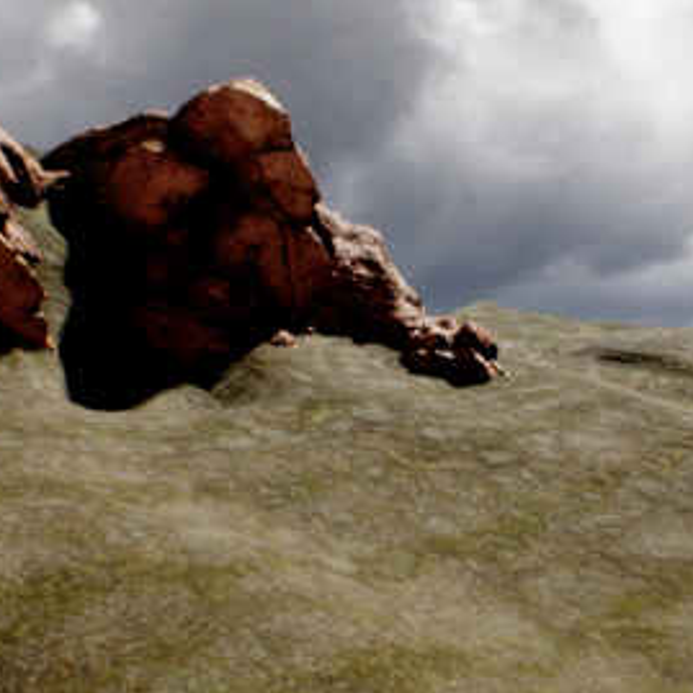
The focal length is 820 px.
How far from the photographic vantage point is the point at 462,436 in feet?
66.1

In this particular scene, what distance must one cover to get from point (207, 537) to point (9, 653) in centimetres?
352

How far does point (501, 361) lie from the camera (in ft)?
89.1

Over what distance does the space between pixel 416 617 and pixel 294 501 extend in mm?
4445

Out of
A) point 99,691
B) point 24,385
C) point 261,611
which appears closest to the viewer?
point 99,691

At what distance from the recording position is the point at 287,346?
24.9 metres

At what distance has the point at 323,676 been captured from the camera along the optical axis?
9820mm

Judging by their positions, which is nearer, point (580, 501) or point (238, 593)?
point (238, 593)

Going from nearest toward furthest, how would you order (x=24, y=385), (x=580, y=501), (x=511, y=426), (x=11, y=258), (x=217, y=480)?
(x=217, y=480) < (x=580, y=501) < (x=24, y=385) < (x=11, y=258) < (x=511, y=426)

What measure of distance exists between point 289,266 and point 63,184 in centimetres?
730

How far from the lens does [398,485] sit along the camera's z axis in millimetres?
17524

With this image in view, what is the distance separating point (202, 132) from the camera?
1092 inches

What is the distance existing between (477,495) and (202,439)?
20.1 ft

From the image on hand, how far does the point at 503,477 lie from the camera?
1835 centimetres

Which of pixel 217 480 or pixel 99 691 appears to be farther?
pixel 217 480

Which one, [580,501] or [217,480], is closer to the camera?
[217,480]

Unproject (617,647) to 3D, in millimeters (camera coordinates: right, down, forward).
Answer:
(4407, 4916, 12607)

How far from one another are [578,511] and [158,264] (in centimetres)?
1497

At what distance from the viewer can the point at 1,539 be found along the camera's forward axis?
11792 mm

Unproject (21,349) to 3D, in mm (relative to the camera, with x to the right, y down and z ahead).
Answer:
(-7174, 176, 19553)

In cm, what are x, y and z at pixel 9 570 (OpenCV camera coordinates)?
(-434, 299, 1112)

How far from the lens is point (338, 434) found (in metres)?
19.7

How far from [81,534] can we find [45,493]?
163cm
